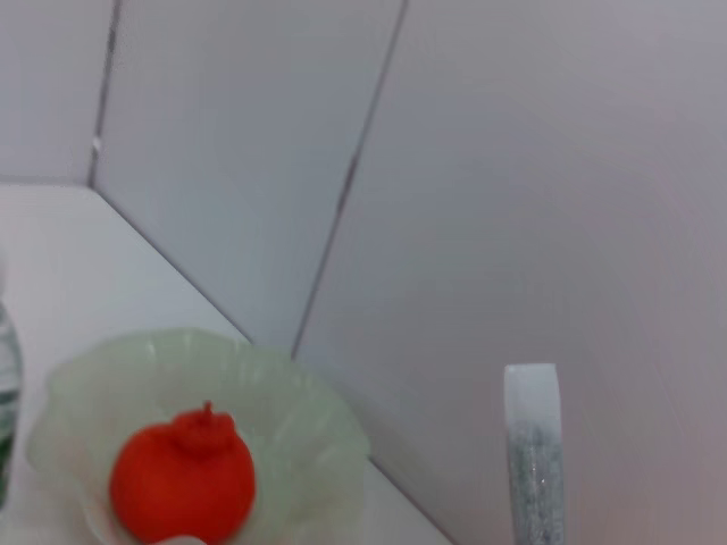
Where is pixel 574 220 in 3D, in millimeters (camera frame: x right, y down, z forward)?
(124, -33, 422)

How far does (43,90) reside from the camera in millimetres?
756

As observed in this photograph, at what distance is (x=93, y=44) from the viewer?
2.505 feet

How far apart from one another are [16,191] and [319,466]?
50.7 centimetres

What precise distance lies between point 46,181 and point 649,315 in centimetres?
69.6

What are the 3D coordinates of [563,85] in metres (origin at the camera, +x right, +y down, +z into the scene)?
(0.116, -0.114, 0.418)

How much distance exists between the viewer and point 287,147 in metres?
0.595

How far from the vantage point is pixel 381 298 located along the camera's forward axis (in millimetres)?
536

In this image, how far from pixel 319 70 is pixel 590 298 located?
11.27 inches

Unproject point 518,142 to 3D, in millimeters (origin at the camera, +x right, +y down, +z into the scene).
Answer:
(94, -84, 442)

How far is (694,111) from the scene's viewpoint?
37.0 centimetres

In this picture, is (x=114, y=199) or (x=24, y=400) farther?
(x=114, y=199)

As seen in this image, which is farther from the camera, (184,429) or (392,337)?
(392,337)

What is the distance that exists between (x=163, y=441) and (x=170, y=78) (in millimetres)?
423

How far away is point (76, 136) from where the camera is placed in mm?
808

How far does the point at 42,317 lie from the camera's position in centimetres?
59.0

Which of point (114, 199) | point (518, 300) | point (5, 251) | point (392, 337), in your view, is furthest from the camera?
point (114, 199)

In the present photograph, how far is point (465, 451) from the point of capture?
0.496 m

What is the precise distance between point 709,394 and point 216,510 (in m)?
0.290

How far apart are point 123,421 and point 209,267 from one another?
0.783ft

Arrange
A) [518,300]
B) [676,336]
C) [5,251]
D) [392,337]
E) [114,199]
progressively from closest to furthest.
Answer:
[676,336], [518,300], [392,337], [5,251], [114,199]

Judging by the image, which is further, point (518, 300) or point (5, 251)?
point (5, 251)

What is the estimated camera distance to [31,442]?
391mm
